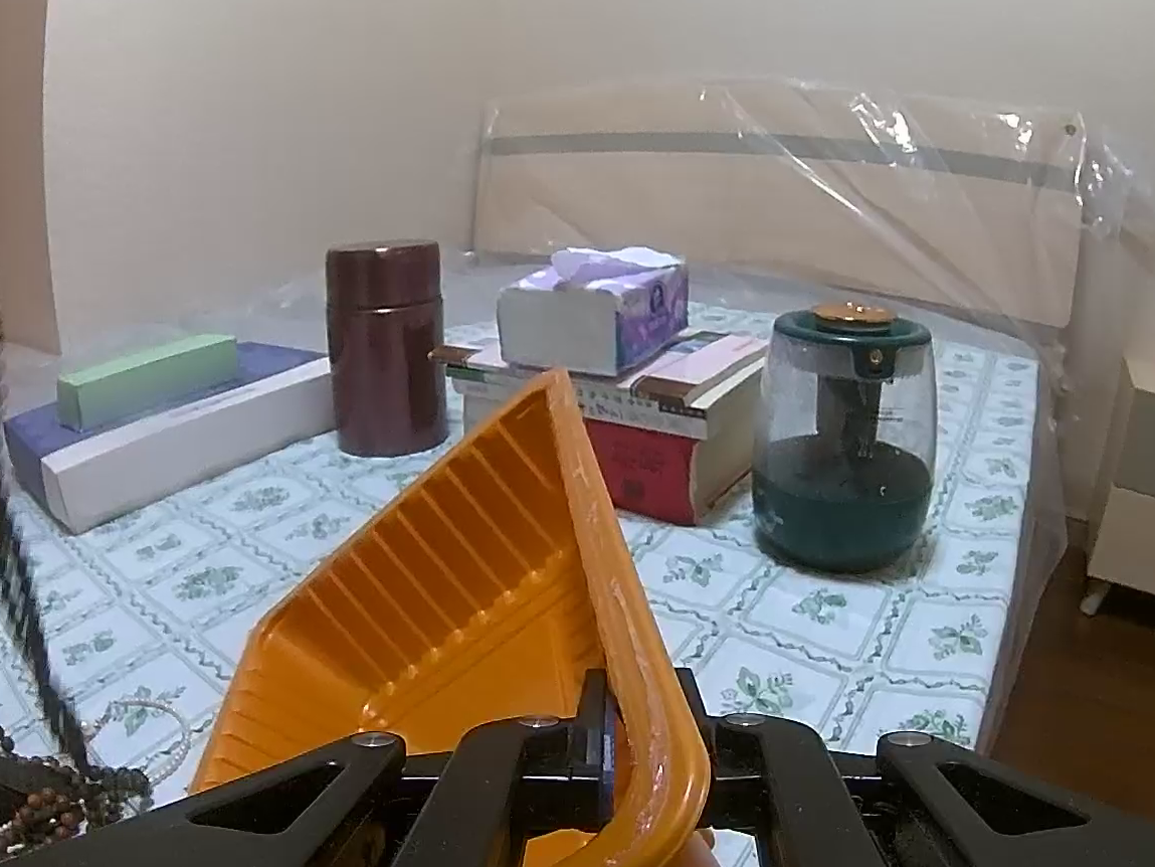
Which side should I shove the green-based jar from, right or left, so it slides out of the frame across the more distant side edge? Right
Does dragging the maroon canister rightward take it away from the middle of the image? No
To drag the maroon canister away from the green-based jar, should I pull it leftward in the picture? Yes
